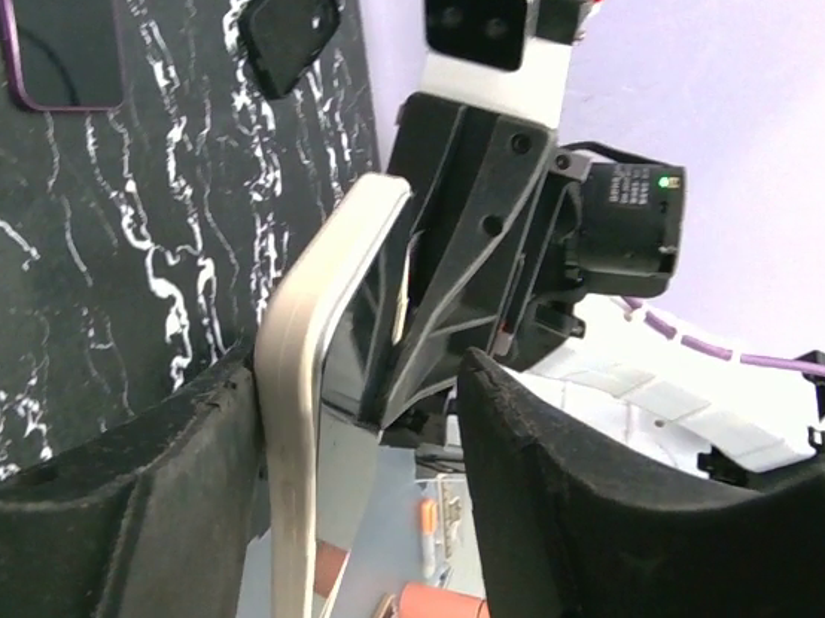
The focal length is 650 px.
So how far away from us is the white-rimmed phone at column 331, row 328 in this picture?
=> 12.6 cm
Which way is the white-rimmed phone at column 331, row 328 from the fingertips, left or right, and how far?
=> Left: 0.5 cm
